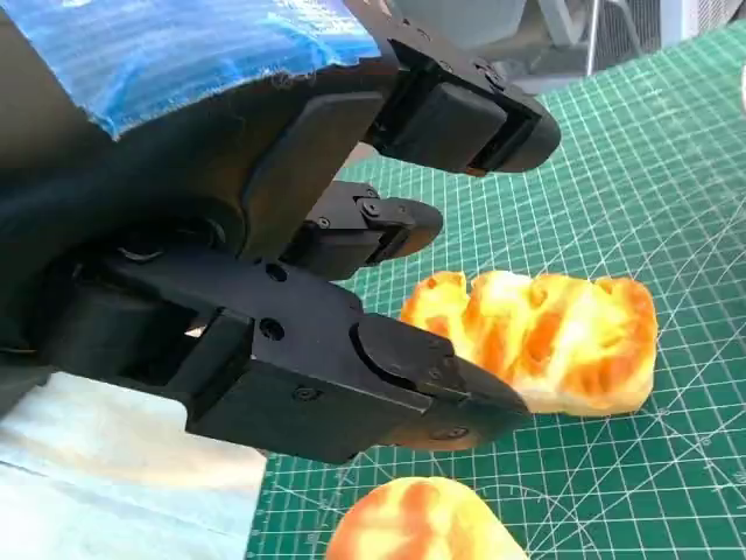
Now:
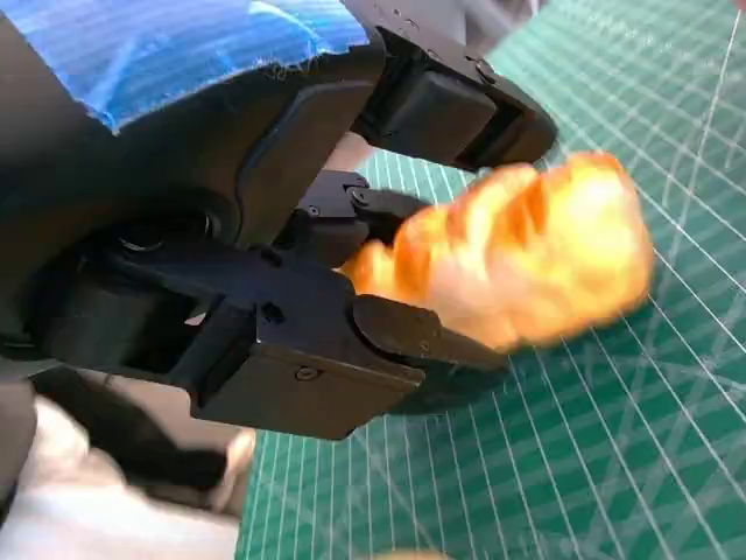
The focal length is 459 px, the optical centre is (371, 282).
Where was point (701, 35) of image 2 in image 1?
[735, 167]
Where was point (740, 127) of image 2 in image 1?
[736, 258]
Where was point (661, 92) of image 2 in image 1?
[692, 202]
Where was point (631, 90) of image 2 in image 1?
[671, 188]
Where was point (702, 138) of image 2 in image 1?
[708, 254]
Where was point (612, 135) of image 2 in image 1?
[646, 221]
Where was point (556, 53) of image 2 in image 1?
[621, 119]
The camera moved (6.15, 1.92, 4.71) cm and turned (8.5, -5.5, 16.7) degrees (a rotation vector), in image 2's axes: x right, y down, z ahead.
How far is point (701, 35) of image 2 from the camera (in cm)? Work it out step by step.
In image 1: (735, 167)
Lens distortion: small
Corrected for the turn = (735, 167) rotated by (-8.5, 5.5, -16.7) degrees = (752, 122)
Parallax in y = 122 - 35 = 87 px
Pixels from centre = 122 - 282 = -160 px
Depth = (focal length * move down - pixels from centre * move ahead) / parallax = (459 * 1.92 - (-160) * 4.71) / 87 = (881.28 - (-753.6)) / 87 = 1634.88 / 87 = 18.8 cm
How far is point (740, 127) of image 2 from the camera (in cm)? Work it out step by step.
In image 1: (736, 258)
Lens distortion: small
Corrected for the turn = (736, 258) rotated by (-8.5, 5.5, -16.7) degrees = (793, 208)
Parallax in y = 208 - 127 = 81 px
Pixels from centre = 208 - 282 = -74 px
Depth = (focal length * move down - pixels from centre * move ahead) / parallax = (459 * 1.92 - (-74) * 4.71) / 81 = (881.28 - (-348.54)) / 81 = 1229.82 / 81 = 15.2 cm
